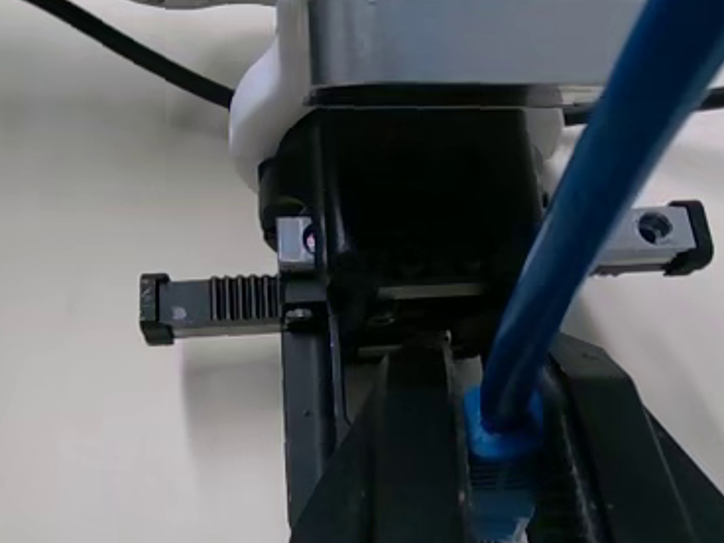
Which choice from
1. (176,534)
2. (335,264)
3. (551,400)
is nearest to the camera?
(551,400)

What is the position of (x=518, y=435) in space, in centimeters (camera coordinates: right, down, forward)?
(1.6, 1.7, 7.8)

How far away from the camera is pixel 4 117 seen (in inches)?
8.90

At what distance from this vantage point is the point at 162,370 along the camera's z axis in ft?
0.58

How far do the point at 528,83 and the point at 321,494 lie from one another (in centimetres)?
4.8

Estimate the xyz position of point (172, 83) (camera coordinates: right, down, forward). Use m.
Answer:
(-0.050, -0.050, 0.209)

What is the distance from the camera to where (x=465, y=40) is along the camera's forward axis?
8.2cm

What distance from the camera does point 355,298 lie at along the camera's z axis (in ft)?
0.38

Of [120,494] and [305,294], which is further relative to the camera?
[120,494]

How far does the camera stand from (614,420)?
0.07 m

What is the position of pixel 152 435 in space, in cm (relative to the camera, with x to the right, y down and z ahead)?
(-4.4, 3.5, 16.7)

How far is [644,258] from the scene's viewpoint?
0.14 meters

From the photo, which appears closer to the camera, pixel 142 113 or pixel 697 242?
pixel 697 242

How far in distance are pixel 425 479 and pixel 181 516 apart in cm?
10.5

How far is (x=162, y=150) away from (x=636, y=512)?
181 mm

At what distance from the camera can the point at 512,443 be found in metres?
0.08

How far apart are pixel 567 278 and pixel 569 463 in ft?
0.06

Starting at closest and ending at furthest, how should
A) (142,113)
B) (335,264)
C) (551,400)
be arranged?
(551,400) → (335,264) → (142,113)

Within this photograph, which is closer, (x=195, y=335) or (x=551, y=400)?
(x=551, y=400)

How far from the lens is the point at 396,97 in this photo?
0.09m

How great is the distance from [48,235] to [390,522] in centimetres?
16.3

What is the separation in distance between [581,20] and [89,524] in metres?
0.13

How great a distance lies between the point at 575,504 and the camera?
6.6 cm
